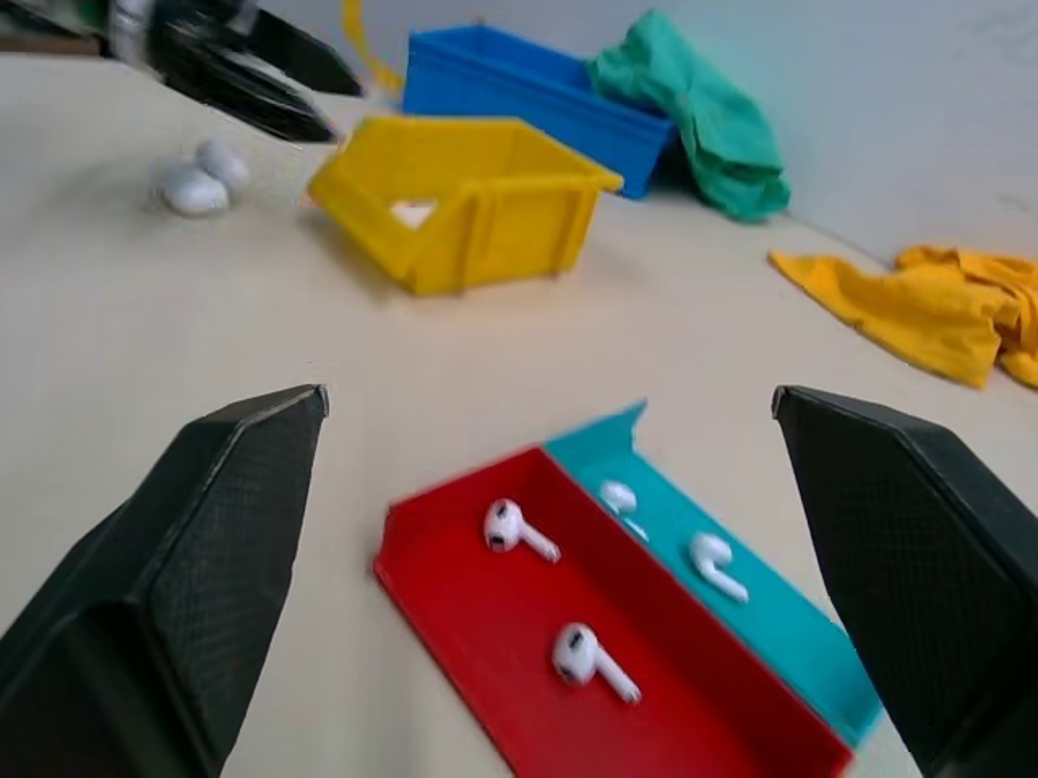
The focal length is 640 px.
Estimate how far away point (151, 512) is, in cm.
6.1
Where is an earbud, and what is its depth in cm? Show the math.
Pixel: (578, 655)
Edge pixels: (575, 685), (611, 656)
Size in pixels = sqrt((611 - 575)^2 + (685 - 656)^2) = 46 px
Actual size: about 1.6 cm
Distance = focal length * actual size / size in pixels = 640 * 1.6 / 46 = 22.3 cm
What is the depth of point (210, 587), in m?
0.064
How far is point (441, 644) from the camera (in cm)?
21.5
